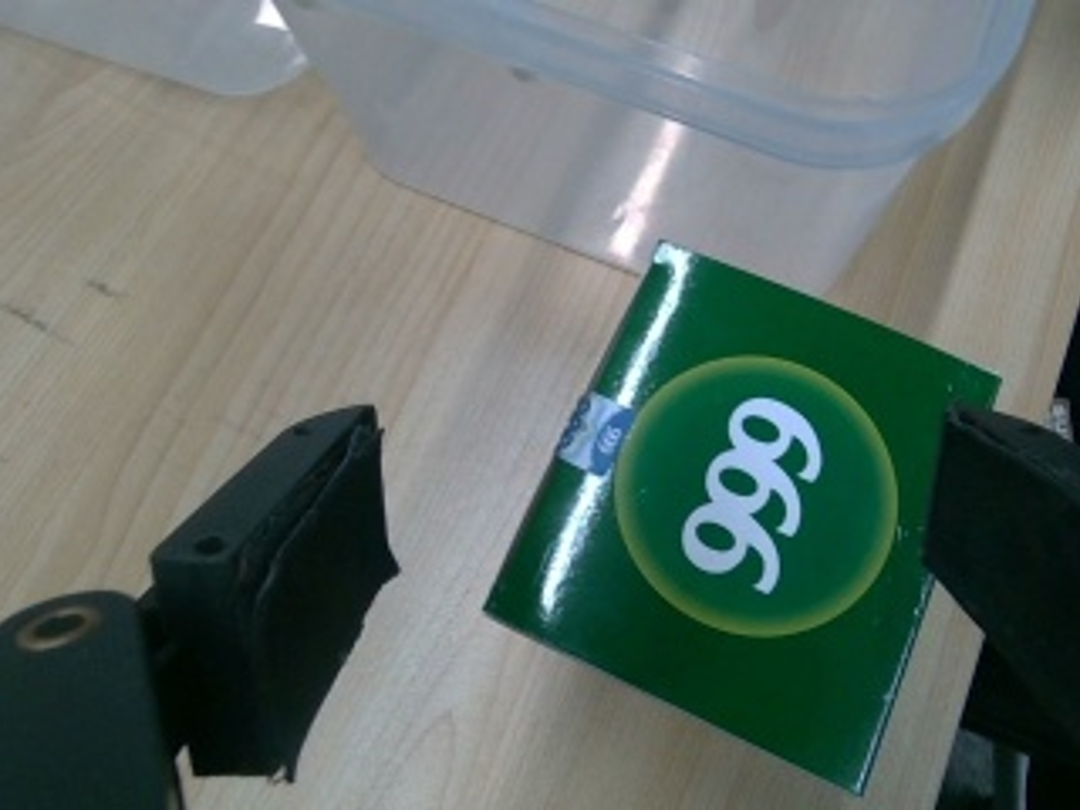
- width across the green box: 7.4 centimetres
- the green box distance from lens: 13.7 centimetres
